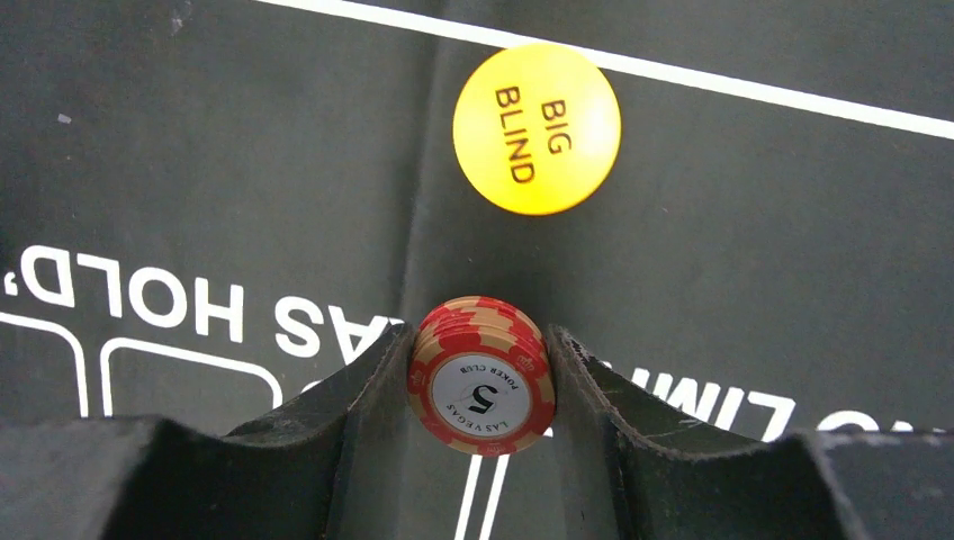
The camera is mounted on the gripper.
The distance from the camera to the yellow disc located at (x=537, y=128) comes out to 14.3 centimeters.
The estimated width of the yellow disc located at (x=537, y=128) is 4.9 centimeters.
